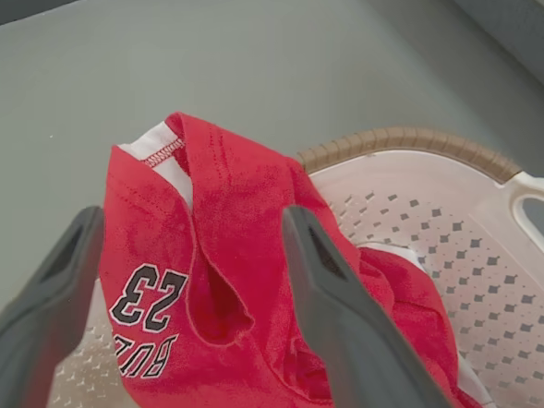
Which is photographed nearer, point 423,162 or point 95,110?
point 423,162

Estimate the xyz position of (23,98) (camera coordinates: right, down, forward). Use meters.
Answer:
(-0.234, -0.102, 0.390)

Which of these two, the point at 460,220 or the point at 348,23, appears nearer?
the point at 460,220

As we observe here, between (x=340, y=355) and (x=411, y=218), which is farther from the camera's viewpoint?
(x=411, y=218)

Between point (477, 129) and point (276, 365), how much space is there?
0.31 metres

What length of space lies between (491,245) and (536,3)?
22.4 centimetres

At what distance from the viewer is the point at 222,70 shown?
434 mm

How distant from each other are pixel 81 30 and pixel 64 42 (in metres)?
0.02

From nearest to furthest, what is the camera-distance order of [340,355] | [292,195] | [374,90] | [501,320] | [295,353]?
[340,355]
[292,195]
[295,353]
[501,320]
[374,90]

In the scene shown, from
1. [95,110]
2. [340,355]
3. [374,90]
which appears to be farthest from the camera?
[374,90]

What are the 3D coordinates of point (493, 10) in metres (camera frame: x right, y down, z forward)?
(0.192, -0.170, 0.424)

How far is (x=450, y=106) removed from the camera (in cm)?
44.8

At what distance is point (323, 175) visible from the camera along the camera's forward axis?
0.24m

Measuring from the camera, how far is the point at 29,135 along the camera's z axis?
376mm

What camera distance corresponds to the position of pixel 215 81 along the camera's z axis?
1.404 ft

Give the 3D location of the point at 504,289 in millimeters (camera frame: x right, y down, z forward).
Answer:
(130, 48, 275)

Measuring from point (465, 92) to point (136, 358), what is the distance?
0.39 meters

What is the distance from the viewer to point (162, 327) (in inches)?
8.48

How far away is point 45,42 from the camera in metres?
0.42

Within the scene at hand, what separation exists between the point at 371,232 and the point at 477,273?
6.5 cm

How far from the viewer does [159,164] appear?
8.08 inches

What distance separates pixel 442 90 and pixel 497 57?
7.1 centimetres

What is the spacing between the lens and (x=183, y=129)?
0.21m
